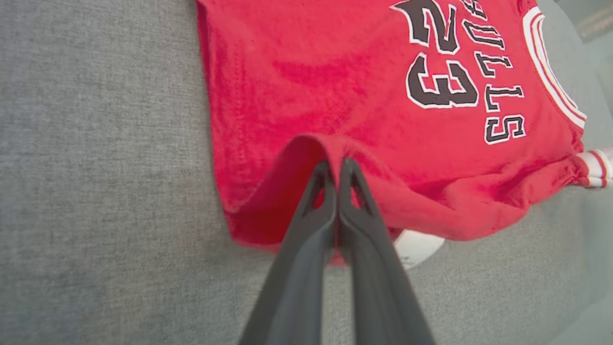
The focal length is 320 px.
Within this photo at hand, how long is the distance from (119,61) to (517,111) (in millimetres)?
288

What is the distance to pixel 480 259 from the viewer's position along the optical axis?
221 mm

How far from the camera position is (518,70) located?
0.916 feet

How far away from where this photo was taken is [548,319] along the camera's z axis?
0.255 metres

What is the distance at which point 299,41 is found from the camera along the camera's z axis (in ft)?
0.576

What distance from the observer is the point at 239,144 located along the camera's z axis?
148 mm

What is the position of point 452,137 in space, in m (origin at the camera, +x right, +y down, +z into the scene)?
(0.103, -0.024, 0.217)

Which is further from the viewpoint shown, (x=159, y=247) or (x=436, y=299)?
(x=436, y=299)

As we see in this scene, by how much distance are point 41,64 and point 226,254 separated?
100 mm

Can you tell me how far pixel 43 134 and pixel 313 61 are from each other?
0.124 meters

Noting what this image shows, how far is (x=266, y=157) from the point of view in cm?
15.2

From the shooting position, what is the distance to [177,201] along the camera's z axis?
0.441 feet

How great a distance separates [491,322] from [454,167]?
0.360ft

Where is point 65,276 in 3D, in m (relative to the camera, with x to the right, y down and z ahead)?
(-0.081, 0.035, 0.114)

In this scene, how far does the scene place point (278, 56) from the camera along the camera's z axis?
16.7 centimetres

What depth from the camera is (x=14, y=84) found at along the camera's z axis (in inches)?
4.44

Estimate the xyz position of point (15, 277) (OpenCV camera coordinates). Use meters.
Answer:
(-0.093, 0.034, 0.108)

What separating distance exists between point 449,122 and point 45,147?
0.715 ft

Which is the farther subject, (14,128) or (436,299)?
(436,299)

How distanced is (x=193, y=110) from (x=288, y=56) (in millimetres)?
59

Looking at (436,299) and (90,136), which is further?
(436,299)
